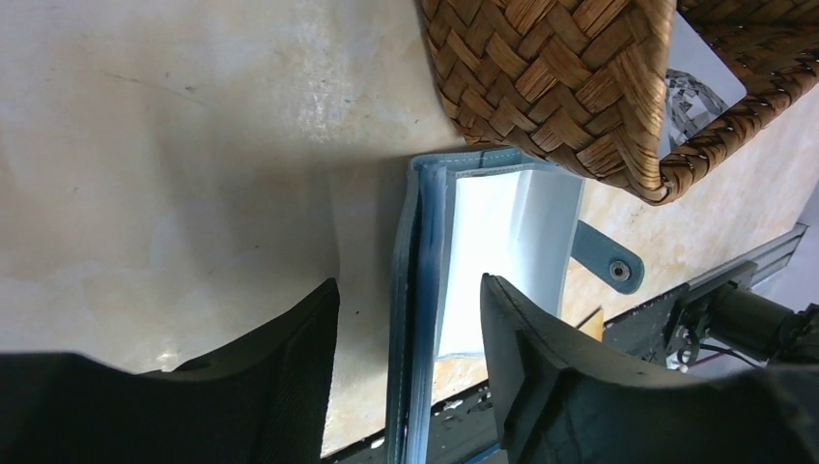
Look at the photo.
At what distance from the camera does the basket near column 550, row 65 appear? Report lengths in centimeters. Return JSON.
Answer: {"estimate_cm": 10.1}
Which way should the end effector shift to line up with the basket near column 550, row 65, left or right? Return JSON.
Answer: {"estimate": "right"}
